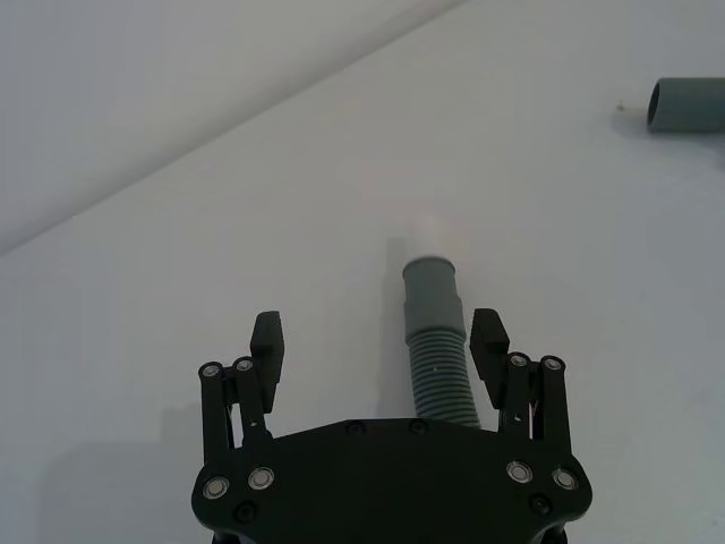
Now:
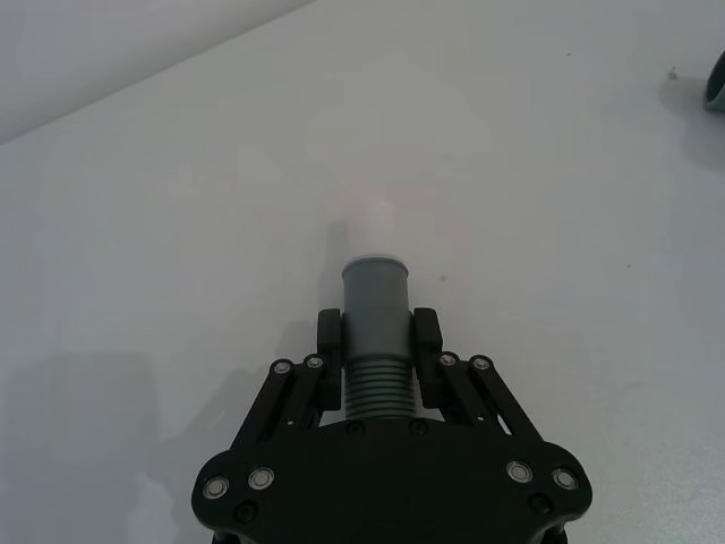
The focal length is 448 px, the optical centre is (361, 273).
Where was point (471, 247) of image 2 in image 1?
[465, 254]
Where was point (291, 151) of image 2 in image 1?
[314, 193]
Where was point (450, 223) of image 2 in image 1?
[446, 237]
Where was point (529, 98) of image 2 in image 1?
[504, 134]
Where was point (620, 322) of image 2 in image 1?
[588, 301]
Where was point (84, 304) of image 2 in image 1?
[157, 324]
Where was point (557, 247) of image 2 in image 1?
[534, 248]
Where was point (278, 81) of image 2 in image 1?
[299, 139]
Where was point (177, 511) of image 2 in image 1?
hidden
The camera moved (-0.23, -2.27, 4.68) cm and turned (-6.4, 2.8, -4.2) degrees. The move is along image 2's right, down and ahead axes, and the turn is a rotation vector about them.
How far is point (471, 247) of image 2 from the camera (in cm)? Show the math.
Same point in image 1: (465, 254)
Lens distortion: small
Corrected for the turn = (465, 254) rotated by (6.4, -2.8, 4.2) degrees = (446, 211)
Shift in y = 211 - 247 = -36 px
Pixels from centre = 211 - 273 = -62 px
Depth = (focal length * move down - pixels from centre * move ahead) / shift = (448 * (-2.27) - (-62) * 4.68) / (-36) = (-1016.96 - (-290.16)) / (-36) = -726.8 / (-36) = 20.2 cm
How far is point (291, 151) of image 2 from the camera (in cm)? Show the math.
Same point in image 1: (314, 193)
Lens distortion: small
Corrected for the turn = (314, 193) rotated by (6.4, -2.8, 4.2) degrees = (298, 135)
Shift in y = 135 - 151 = -16 px
Pixels from centre = 135 - 273 = -138 px
Depth = (focal length * move down - pixels from centre * move ahead) / shift = (448 * (-2.27) - (-138) * 4.68) / (-16) = (-1016.96 - (-645.84)) / (-16) = -371.12 / (-16) = 23.2 cm
